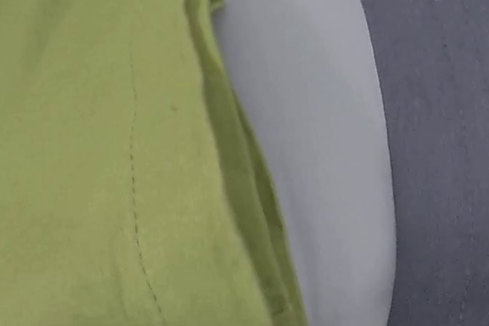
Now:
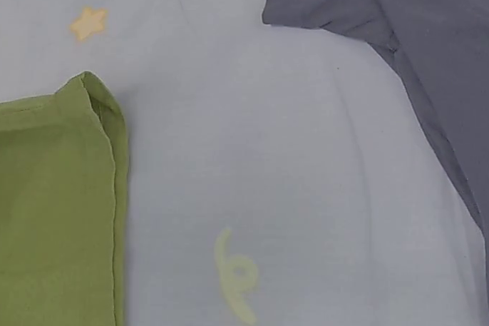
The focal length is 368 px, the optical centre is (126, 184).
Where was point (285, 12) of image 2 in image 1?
[453, 313]
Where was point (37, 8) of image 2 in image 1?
out of view
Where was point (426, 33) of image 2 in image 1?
out of view
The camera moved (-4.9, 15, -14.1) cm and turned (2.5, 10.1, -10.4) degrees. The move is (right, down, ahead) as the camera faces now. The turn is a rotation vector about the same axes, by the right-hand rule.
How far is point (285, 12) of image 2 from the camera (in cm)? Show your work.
Same point in image 1: (453, 313)
Lens distortion: too large to triangulate
Estimated depth ≈ 21.0 cm
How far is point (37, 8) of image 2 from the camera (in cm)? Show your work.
Same point in image 1: out of view, so can't triangulate
Estimated depth ≈ 34.1 cm
